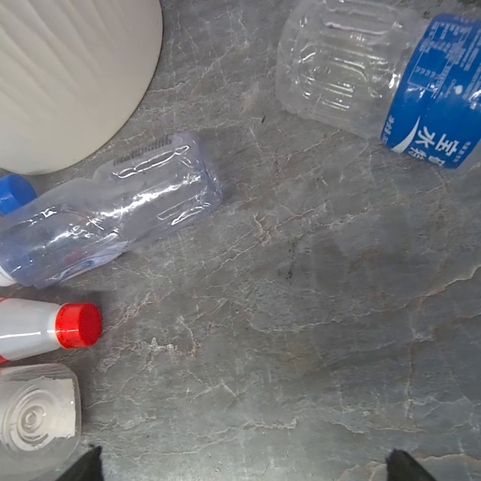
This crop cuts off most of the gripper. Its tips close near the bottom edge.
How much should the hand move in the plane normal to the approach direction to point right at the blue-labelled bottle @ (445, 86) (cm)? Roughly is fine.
10cm right; 10cm up
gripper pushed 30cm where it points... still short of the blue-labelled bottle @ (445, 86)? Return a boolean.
false
